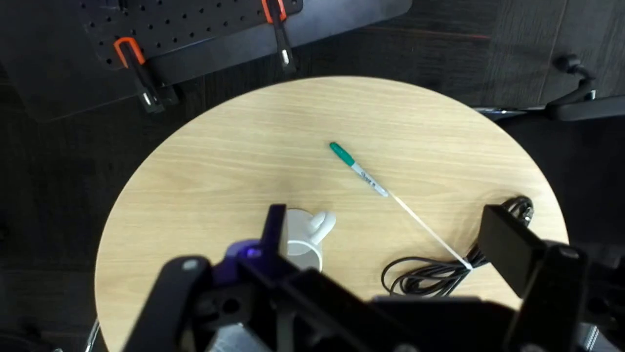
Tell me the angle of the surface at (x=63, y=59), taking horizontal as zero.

roughly 2 deg

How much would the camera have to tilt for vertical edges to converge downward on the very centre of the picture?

roughly 19 deg

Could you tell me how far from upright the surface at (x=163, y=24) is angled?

roughly 88 deg

